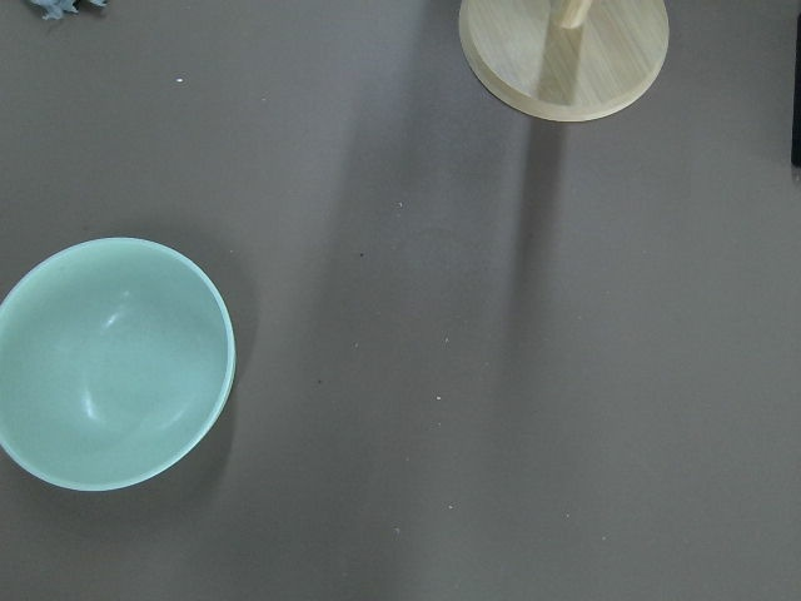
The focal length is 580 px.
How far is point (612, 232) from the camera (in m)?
0.390
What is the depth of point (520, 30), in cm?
41.4
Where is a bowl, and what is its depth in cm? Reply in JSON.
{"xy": [118, 353], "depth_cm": 35.9}
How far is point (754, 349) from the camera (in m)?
0.372
